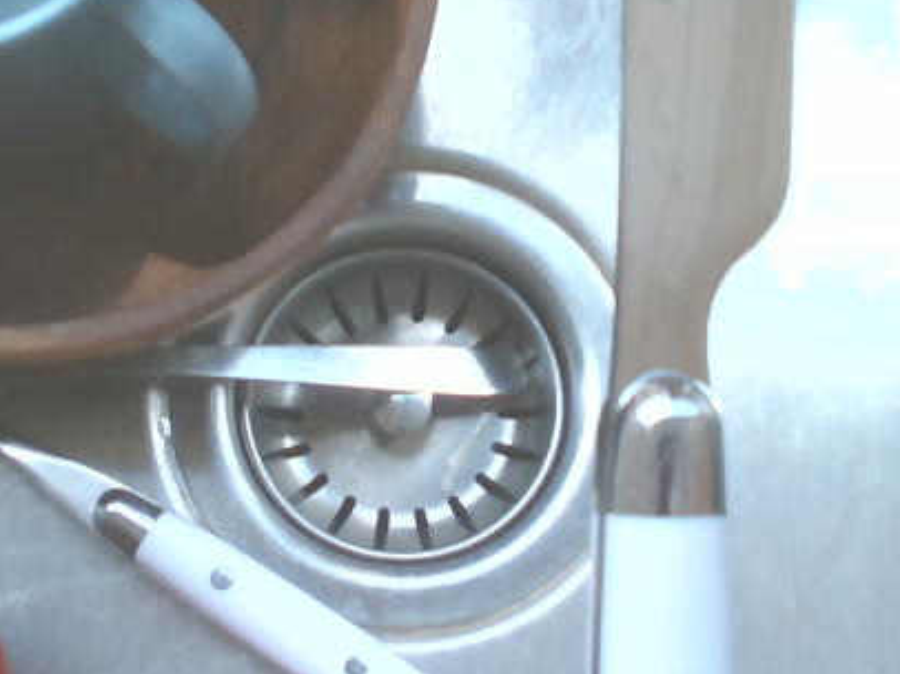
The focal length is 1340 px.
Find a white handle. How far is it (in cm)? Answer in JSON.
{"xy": [320, 648], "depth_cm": 29.3}
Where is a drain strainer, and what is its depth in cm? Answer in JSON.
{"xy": [393, 477], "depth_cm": 32.7}
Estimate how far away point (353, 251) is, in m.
0.33
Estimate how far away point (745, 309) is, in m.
0.32
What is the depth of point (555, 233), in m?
0.33
